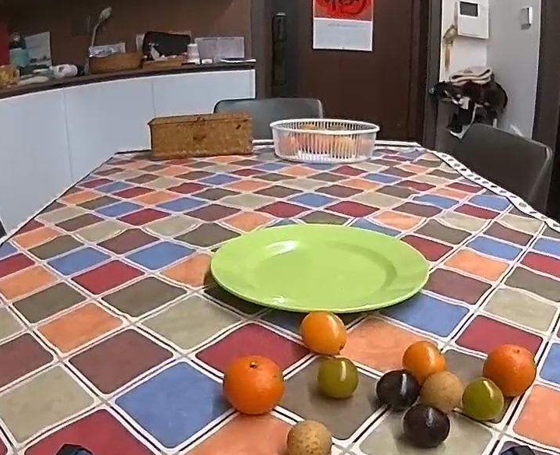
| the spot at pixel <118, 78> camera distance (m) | 2.08 |
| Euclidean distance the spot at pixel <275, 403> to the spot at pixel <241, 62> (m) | 2.12 |
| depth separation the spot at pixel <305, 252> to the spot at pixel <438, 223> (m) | 0.13 |
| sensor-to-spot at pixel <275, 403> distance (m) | 0.29 |
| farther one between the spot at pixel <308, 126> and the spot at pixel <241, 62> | spot at pixel <241, 62> |
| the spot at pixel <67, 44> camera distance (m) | 2.24 |
